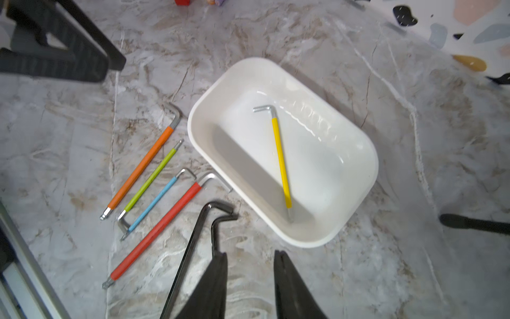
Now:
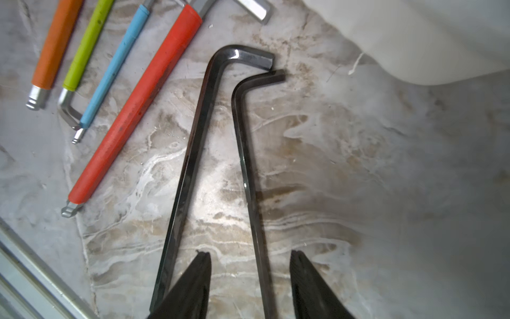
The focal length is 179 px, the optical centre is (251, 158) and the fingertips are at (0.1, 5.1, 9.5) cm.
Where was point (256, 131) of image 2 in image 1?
[222, 243]
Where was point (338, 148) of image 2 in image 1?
[261, 255]
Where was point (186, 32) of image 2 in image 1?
[194, 191]
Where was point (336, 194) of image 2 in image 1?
[260, 281]
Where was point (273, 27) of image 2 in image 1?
[233, 193]
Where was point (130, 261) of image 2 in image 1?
out of view
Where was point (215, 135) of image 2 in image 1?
[201, 243]
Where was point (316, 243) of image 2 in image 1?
[249, 311]
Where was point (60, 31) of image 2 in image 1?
[131, 182]
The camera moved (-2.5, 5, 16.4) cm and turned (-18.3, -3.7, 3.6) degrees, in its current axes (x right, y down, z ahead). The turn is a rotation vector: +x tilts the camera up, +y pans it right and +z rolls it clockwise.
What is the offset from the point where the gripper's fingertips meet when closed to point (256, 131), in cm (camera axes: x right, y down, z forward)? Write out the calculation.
In image 1: (222, 243)
Lens distortion: small, but non-square pixels can throw off triangulation
Depth ≈ 13.9 cm
Right of the camera ≈ 0.4 cm
Down from the camera ≈ -1.9 cm
From the fingertips = (right, down, depth) - fingertips = (0.4, -1.9, 13.9) - (0.1, 5.1, 9.5) = (0.3, -7.0, 4.4) cm
Between the fingers? no
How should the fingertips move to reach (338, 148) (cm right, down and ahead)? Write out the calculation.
In image 1: (261, 255)
Lens distortion: small
With the camera's turn undone = (261, 255) rotated by (18.3, 3.7, -3.6) degrees = (275, 189)
Shift in x = 275 - 338 = -63 px
Pixels from centre = 275 - 251 = 24 px
Depth = (focal length * move right - pixels from centre * move ahead) / shift = (179 * (-2.5) - 24 * 16.4) / (-63) = (-447.5 - 393.6) / (-63) = -841.1 / (-63) = 13.4 cm
Right of the camera = (x - centre x) * depth / focal length = (338 - 251) * 13.4 / 179 = 6.5 cm
Down from the camera = (y - centre y) * depth / focal length = (148 - 158) * 13.4 / 179 = -0.7 cm
From the fingertips = (right, down, depth) - fingertips = (6.5, -0.7, 13.4) - (0.1, 5.1, 9.5) = (6.4, -5.8, 3.9) cm
Between the fingers? no
